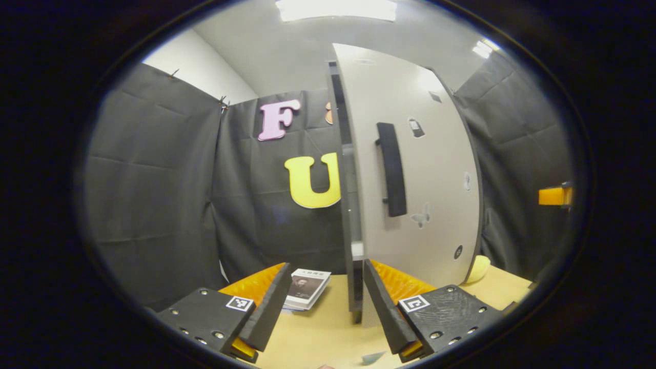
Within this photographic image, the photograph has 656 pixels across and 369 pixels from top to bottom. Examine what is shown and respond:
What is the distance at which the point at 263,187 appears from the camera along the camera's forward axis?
0.905 metres

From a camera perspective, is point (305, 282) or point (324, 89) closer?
point (305, 282)

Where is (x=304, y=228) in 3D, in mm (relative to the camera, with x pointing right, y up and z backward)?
(-123, -266, -877)

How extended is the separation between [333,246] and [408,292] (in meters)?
0.836

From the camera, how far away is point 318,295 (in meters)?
0.486

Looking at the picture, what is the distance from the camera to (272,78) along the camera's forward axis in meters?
1.926

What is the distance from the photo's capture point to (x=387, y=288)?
9.2 centimetres

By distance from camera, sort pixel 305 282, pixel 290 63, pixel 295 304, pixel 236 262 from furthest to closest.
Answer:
pixel 290 63, pixel 236 262, pixel 305 282, pixel 295 304

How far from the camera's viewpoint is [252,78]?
1.822 meters

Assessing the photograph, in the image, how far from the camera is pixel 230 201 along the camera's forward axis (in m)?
0.876

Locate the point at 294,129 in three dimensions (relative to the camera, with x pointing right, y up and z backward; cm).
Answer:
(-20.6, 40.6, -97.0)

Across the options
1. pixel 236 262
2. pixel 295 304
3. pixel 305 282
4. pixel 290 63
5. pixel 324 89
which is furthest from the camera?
pixel 290 63

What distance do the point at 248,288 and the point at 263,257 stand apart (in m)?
0.946

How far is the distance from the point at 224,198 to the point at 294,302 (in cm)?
78.7

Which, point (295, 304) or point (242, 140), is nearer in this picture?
point (295, 304)

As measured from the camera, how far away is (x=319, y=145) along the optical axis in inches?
37.08

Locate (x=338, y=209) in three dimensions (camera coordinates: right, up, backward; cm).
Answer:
(6.3, -14.2, -87.8)

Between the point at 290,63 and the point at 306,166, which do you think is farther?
the point at 290,63

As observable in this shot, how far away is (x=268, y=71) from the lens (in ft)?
5.724

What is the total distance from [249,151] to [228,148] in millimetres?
169

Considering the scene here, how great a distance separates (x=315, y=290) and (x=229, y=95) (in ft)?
7.677

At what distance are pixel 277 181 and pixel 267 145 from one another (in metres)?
0.272

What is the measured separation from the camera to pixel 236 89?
161.4 centimetres
